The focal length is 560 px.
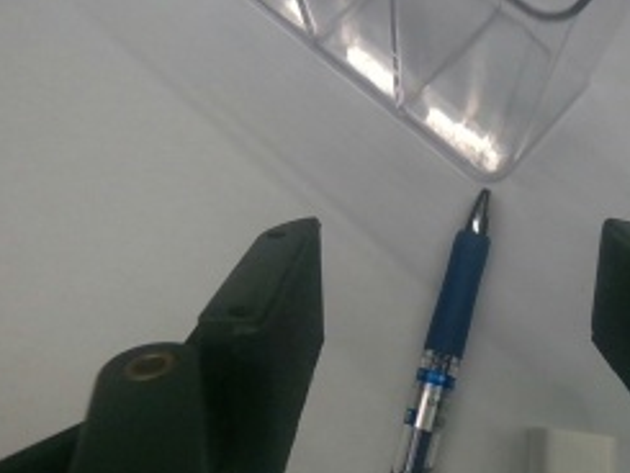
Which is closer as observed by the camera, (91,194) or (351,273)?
(351,273)

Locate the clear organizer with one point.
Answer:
[459,32]

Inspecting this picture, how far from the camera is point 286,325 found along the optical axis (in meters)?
0.079

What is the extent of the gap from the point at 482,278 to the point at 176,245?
0.100 m

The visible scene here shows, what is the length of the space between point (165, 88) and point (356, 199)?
0.267 feet

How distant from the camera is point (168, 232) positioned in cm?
19.3

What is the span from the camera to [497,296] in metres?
0.171

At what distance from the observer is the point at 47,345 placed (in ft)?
0.618

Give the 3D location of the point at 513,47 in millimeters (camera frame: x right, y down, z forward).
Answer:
(42, -40, 113)

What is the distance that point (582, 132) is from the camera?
18.1cm

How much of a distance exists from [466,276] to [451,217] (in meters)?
0.025

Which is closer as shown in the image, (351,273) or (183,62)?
(351,273)

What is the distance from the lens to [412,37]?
14.4 cm

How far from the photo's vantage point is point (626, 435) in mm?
154

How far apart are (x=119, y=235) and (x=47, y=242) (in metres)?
0.024

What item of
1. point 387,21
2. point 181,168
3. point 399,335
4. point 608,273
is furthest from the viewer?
point 181,168

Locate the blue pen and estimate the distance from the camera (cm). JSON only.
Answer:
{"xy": [448, 314], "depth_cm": 16.2}

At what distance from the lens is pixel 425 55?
14.7 cm

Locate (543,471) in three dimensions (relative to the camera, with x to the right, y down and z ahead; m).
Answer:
(0.059, 0.061, 0.138)
